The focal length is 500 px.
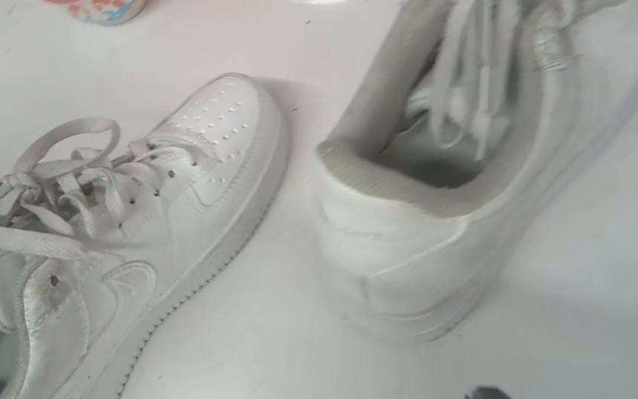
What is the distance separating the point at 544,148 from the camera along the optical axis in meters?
0.22

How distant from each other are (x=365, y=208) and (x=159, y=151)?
0.13m

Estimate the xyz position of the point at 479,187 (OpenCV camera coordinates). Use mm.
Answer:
(57, -6, 213)

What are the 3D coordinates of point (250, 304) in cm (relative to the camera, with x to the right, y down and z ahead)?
(-3.9, 5.3, 28.4)

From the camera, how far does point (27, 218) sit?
21.1cm

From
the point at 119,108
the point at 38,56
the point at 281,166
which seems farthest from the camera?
the point at 38,56

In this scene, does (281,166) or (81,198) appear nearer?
(81,198)

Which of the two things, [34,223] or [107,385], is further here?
[107,385]

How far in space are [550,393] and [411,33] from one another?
0.517 feet

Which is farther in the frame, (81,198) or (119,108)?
(119,108)

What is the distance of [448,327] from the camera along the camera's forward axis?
26.7 cm

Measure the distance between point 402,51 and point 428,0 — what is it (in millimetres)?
22

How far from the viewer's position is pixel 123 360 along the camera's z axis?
256 mm

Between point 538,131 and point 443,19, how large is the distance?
5.4 centimetres

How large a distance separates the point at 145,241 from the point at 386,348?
0.418 feet

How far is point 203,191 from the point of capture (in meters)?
0.27

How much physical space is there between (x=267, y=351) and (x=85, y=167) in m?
0.13

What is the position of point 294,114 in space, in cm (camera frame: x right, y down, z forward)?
(-1.8, -5.5, 34.5)

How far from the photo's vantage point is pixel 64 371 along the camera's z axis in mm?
217

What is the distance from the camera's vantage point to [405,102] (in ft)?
0.74

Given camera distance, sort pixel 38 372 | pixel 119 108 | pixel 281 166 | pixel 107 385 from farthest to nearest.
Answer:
pixel 119 108 > pixel 281 166 > pixel 107 385 > pixel 38 372

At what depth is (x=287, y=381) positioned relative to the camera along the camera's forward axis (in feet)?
0.87

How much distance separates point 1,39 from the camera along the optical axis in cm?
43.5
